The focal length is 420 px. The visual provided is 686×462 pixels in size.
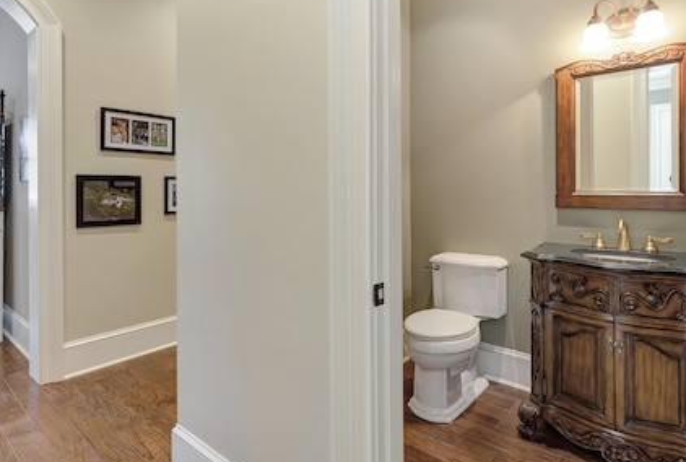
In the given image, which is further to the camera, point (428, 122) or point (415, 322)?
point (428, 122)

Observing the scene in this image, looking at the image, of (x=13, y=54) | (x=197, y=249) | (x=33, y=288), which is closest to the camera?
(x=197, y=249)

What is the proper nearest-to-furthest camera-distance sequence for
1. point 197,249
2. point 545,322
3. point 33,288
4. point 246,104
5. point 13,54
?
point 246,104, point 197,249, point 545,322, point 33,288, point 13,54

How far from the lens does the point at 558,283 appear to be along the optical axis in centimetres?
209

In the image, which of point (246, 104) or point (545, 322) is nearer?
point (246, 104)

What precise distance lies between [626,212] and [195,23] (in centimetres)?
231

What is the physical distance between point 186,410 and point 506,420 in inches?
64.7

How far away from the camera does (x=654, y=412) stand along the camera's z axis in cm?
188

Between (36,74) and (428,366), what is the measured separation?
9.49ft

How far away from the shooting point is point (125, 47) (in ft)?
9.27

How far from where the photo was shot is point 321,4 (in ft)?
3.79

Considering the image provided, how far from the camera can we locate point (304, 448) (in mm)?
1318

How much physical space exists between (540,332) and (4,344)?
12.6 feet

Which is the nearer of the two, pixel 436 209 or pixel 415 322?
pixel 415 322

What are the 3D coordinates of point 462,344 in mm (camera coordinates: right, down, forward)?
(596, 565, 2239)

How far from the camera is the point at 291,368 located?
1.34m

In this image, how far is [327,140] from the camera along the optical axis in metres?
1.17

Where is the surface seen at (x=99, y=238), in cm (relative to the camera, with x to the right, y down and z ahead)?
(-171, 5, 281)

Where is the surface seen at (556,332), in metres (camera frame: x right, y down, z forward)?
(1.00, 0.47, 2.11)

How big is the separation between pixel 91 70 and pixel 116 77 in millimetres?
169

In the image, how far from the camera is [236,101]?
4.70 ft

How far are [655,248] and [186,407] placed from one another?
2313 mm

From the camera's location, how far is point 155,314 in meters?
3.20
